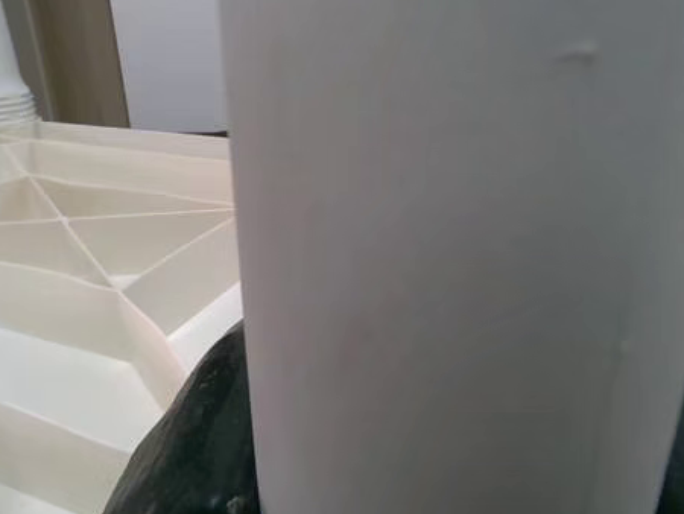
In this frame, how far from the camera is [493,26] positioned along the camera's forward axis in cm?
4.6

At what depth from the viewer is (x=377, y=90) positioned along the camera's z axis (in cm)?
5.0

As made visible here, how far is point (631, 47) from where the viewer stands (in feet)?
0.151

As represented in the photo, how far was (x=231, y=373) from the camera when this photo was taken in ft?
0.232

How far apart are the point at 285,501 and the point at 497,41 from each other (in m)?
0.045

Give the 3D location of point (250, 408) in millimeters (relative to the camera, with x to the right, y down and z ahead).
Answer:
(-10, 16, 67)

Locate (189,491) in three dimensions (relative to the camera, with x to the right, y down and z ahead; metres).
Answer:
(-0.014, 0.022, 0.058)

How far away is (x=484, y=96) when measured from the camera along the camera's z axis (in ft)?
0.156

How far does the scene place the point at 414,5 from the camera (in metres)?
0.047

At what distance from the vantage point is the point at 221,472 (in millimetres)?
59

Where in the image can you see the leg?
[482, 239]

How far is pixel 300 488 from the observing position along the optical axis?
5.8cm

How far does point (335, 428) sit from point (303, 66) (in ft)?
0.104
